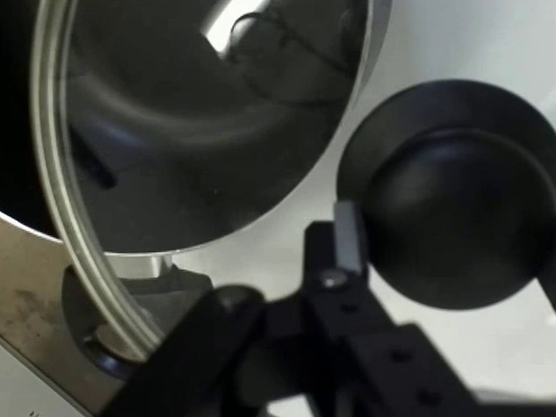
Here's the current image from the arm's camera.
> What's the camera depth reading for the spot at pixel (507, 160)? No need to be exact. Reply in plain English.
Along the camera's viewing axis, the spot at pixel (507, 160) is 6 inches out.
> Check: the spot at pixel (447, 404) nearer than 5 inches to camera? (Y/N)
Y
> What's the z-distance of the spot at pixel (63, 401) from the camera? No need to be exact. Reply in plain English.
The z-distance from the camera to the spot at pixel (63, 401) is 64 inches.
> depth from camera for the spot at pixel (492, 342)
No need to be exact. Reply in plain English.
The scene depth at the spot at pixel (492, 342) is 16 inches.
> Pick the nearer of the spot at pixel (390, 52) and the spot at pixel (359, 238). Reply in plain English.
Of the spot at pixel (390, 52) and the spot at pixel (359, 238), the shallower in depth is the spot at pixel (359, 238).
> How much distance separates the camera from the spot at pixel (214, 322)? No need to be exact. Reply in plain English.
In camera coordinates, the spot at pixel (214, 322) has a depth of 4 inches.
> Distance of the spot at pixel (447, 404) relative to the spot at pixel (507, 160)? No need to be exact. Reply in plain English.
The vector from the spot at pixel (507, 160) to the spot at pixel (447, 404) has a length of 3 inches.
